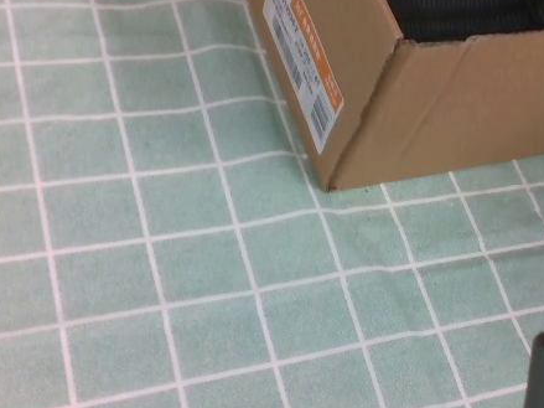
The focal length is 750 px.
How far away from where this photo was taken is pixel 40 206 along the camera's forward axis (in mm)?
383

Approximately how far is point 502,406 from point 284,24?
0.24m

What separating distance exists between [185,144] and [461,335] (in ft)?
0.60

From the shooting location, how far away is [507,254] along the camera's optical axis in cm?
42.4

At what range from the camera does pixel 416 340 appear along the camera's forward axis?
0.39 metres

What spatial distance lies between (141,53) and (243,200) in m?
0.11

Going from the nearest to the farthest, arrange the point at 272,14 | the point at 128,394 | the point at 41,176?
1. the point at 128,394
2. the point at 41,176
3. the point at 272,14

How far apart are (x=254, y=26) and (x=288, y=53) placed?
0.06m

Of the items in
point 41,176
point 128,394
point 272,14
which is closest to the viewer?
point 128,394

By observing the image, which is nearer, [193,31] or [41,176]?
[41,176]

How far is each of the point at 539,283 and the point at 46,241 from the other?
0.27 m

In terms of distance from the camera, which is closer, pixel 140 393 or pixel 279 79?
pixel 140 393

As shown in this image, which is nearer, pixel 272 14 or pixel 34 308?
pixel 34 308

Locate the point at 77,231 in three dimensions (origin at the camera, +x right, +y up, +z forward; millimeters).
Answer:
(-97, -14, 380)

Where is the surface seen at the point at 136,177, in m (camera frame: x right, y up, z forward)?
(-0.071, 0.014, 0.401)

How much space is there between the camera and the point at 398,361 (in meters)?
0.38

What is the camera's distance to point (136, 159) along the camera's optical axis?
40.7 centimetres

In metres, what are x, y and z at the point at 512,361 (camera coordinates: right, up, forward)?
(0.127, -0.084, 0.390)

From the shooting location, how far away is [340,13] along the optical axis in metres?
0.35

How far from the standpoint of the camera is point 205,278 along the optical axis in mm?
380

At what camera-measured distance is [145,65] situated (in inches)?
17.30

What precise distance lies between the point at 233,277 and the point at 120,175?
0.08 meters

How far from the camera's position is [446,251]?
0.42m
